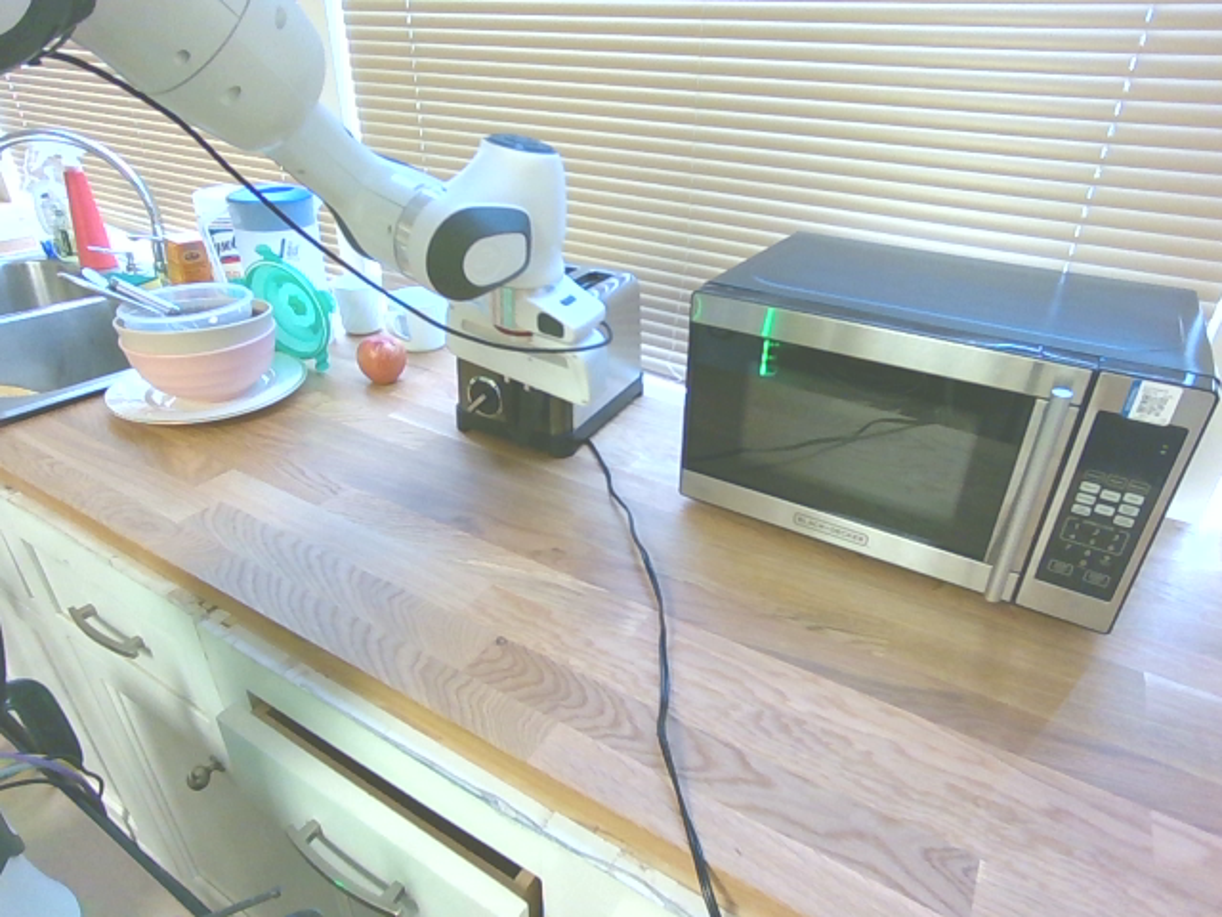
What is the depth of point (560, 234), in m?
0.721
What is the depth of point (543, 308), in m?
0.740
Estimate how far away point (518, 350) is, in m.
0.805
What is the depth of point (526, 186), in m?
0.671
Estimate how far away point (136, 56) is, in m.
0.423
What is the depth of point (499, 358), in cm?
82.6
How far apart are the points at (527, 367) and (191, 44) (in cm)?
43.4
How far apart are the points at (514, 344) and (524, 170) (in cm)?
19.5
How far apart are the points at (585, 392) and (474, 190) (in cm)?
22.8
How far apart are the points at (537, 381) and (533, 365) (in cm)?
1.8
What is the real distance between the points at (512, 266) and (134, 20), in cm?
32.5
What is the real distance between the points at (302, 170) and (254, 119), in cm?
15.6
